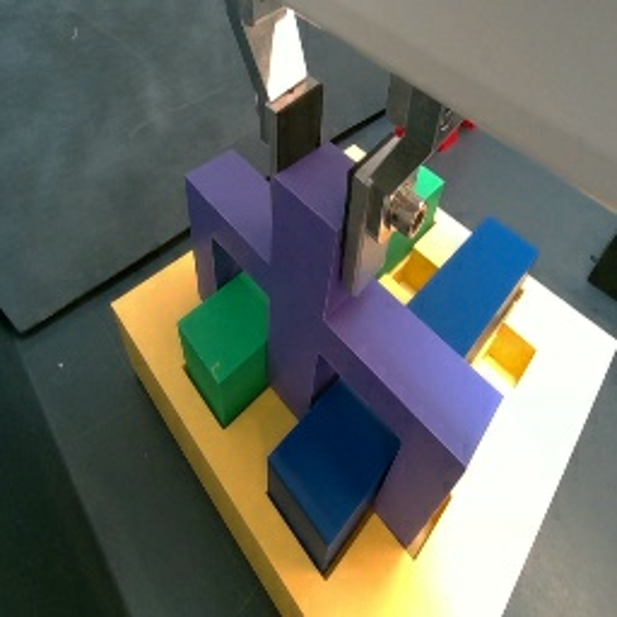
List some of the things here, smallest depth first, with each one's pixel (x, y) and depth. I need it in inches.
blue block: [324, 478]; 6.0 in
black object: [51, 562]; 6.5 in
yellow board: [476, 553]; 6.6 in
green block: [225, 341]; 7.3 in
blue block: [476, 285]; 8.6 in
green block: [430, 186]; 10.5 in
black object: [107, 109]; 12.0 in
black object: [603, 275]; 13.4 in
red object: [451, 140]; 18.3 in

